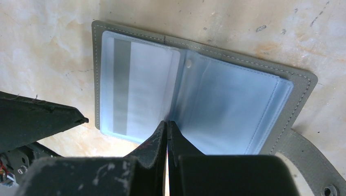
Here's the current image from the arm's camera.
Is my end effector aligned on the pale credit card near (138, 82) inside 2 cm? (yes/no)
No.
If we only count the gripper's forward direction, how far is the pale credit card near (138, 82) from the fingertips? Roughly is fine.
2 cm.
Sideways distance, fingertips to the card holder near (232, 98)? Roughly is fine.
5 cm right.
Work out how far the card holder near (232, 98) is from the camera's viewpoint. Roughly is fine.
13 cm.
